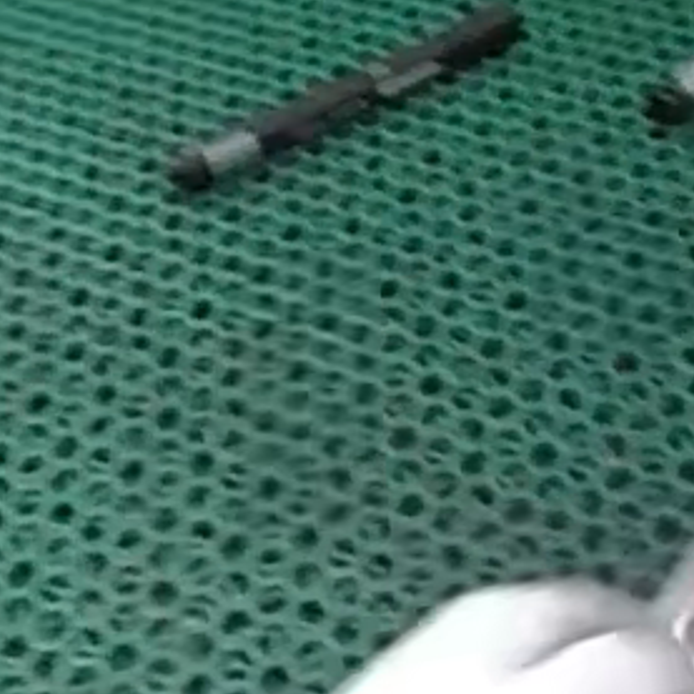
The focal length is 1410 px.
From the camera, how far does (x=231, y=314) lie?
461 millimetres

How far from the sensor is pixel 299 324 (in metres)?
0.46

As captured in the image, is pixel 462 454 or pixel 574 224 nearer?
pixel 462 454

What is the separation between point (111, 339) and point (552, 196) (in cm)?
15.7

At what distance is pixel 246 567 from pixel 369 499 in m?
0.04

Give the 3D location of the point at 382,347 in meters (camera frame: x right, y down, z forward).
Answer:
(0.011, 0.000, 0.447)

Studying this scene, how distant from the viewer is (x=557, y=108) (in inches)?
19.96

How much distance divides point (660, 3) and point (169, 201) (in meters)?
0.21

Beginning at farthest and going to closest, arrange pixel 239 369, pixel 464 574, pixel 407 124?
1. pixel 407 124
2. pixel 239 369
3. pixel 464 574

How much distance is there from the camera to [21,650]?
0.40 metres

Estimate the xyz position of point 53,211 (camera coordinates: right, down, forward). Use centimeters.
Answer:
(-10.3, -4.8, 49.7)

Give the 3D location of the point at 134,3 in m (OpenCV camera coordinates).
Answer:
(-0.085, -0.138, 0.563)

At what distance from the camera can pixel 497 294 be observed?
45.6 cm

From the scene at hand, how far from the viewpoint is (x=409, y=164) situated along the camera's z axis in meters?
0.50

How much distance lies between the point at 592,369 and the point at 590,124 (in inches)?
4.34

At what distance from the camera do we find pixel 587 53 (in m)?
0.52

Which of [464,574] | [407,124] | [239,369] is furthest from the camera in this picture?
[407,124]

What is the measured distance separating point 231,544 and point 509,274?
0.422ft

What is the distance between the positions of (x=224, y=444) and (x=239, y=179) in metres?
0.11

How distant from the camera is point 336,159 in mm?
499

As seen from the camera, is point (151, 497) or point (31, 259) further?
point (31, 259)

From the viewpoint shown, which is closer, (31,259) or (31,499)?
(31,499)

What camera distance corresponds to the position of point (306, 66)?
20.99 inches
